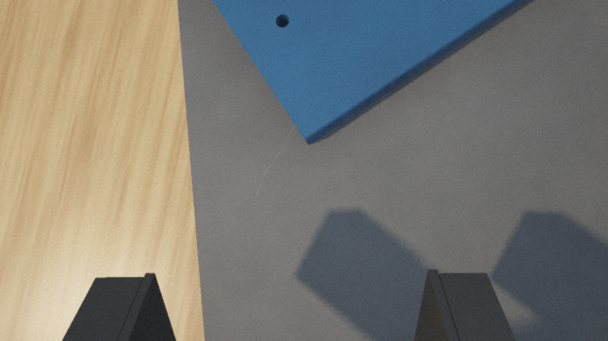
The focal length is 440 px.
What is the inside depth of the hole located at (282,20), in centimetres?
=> about 0.7 cm
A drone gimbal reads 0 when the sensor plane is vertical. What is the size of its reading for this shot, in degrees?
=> about 80 degrees
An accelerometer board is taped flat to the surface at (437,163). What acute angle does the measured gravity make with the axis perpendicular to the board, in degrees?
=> about 0 degrees
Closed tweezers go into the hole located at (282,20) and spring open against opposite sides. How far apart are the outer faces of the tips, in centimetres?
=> about 0.4 cm
